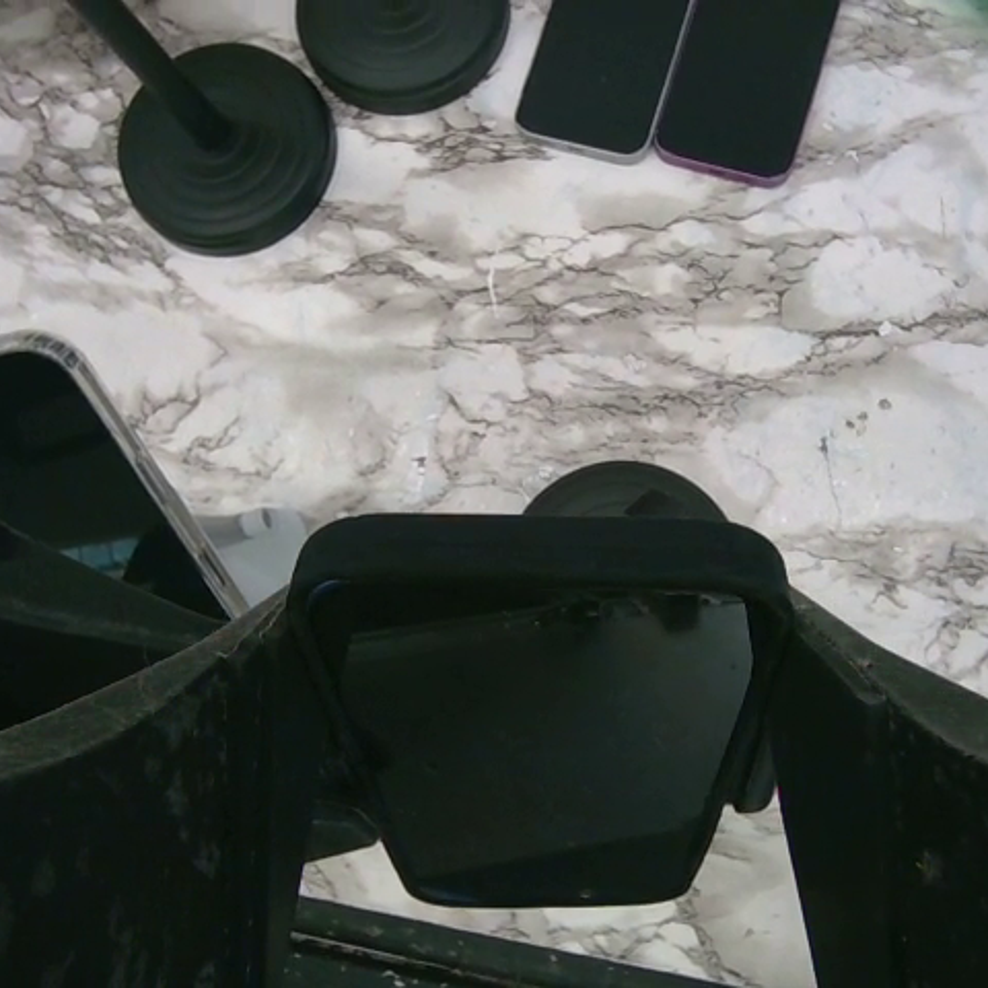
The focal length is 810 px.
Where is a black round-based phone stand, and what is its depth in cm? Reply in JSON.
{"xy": [392, 56], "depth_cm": 40.5}
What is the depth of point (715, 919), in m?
0.360
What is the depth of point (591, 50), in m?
0.407
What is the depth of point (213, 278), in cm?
41.3
